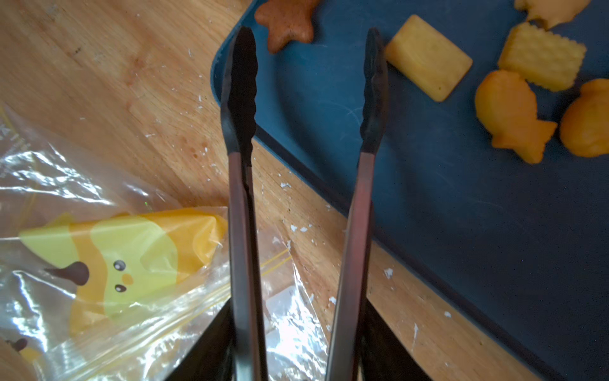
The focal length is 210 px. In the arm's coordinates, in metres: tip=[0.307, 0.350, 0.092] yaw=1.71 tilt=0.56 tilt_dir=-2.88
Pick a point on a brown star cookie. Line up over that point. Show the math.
Brown star cookie: at (287, 19)
Where the gripper would land: (306, 263)
Error right in the image ≈ -0.015 m
Error up in the image ≈ 0.175 m
Image right, in the arm's axes = (cos(yaw), sin(yaw)) = (cos(1.71), sin(1.71)) = (-0.139, 0.990)
Image up, in the arm's axes = (-sin(yaw), cos(yaw)) = (-0.990, -0.139)
Move = error right * image right + error up * image up = -0.015 * (-0.139, 0.990) + 0.175 * (-0.990, -0.139) = (-0.171, -0.039) m
New position = tip + move = (0.307, 0.350) + (-0.171, -0.039) = (0.136, 0.311) m
Length of the move = sqrt((-0.171)^2 + (-0.039)^2) = 0.175 m
Lined up before moving (within 0.02 m)? 0.175 >= 0.02, so no
